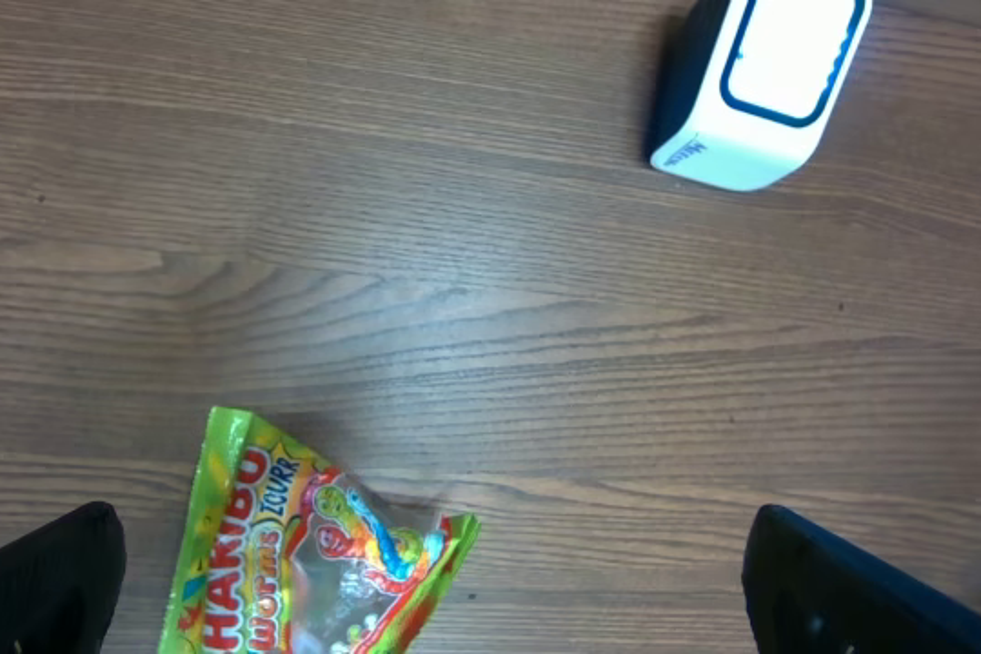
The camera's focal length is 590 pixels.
Prompt: To center the gummy-worm bag at (x=317, y=569) on the gripper's axis, what sideways and vertical motion is required in cm? Roughly is fine. Number only. Positive means right and down.
Response: -6, +19

Prompt: To center the white barcode scanner at (x=763, y=51) on the gripper's axis, what sideways and vertical motion is required in cm? Roughly is fine. Number only. Positive means right and down.
Response: +20, -7

Prompt: Estimate how much forward motion is left before the fingertips draw level with the white barcode scanner at (x=763, y=51). (in cm) Roughly is fine. Number only.
Response: 31

Prompt: What distance along the pointing axis separates the jaws from the gummy-worm bag at (x=317, y=569) in cm? Roughly is fine. Number only.
Response: 16

